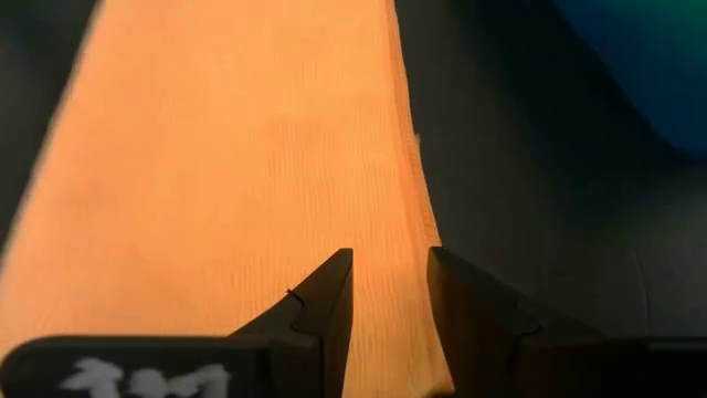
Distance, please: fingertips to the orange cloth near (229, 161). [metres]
~0.088 m
